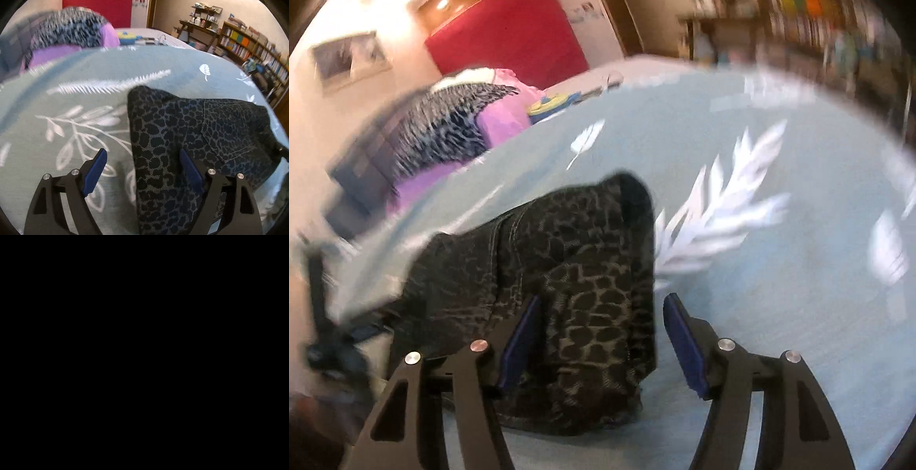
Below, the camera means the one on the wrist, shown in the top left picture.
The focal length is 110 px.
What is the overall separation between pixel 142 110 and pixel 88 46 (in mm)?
620

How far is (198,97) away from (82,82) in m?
0.266

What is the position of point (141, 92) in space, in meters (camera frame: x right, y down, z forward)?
(-0.002, -0.045, 0.183)

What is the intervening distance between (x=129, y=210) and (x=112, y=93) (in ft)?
0.644

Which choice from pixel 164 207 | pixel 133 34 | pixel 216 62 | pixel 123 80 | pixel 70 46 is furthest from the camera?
pixel 133 34

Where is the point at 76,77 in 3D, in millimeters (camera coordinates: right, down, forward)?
(-161, -101, 219)

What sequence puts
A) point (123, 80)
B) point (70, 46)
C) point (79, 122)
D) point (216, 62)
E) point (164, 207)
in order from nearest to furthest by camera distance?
point (164, 207) < point (79, 122) < point (123, 80) < point (216, 62) < point (70, 46)

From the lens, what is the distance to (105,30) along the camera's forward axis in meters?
0.475

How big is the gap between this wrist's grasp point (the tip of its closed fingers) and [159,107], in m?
0.061

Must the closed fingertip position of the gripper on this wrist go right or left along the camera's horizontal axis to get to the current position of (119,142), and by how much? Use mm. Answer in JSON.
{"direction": "left", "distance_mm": 33}

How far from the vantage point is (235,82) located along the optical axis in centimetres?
30.5

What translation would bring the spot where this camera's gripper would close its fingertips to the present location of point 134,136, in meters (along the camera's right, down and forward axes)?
(-0.011, -0.013, 0.005)

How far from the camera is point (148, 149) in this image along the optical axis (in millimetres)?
121

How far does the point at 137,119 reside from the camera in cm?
14.5

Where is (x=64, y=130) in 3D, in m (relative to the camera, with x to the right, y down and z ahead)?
(-0.130, 0.019, 0.148)

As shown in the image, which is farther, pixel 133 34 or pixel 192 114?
pixel 133 34

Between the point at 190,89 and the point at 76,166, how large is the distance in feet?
0.878

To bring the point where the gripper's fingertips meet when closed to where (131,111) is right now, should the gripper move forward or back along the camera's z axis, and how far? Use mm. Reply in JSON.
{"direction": "forward", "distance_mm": 30}

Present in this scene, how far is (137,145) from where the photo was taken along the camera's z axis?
12.7cm

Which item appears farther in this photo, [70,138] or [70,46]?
[70,46]

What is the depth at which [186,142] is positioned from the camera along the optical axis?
0.142m

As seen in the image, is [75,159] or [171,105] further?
[171,105]

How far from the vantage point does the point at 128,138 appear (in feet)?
0.516

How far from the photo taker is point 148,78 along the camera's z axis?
0.786ft

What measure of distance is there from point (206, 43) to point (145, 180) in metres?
2.967

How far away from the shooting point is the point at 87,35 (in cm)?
44.1

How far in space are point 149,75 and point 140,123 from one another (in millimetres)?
153
